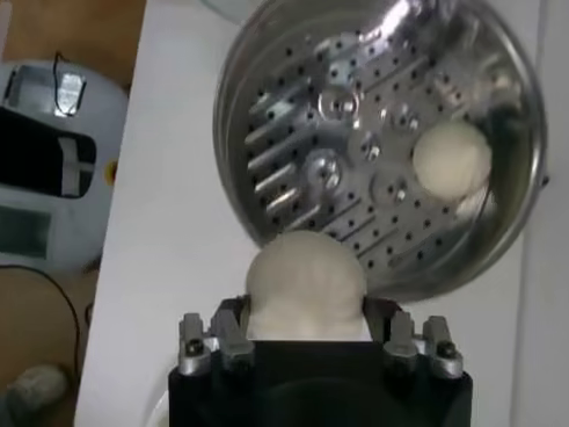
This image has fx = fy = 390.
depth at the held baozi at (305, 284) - 22.8 cm.
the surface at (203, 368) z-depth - 14.6 cm.
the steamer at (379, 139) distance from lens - 39.5 cm.
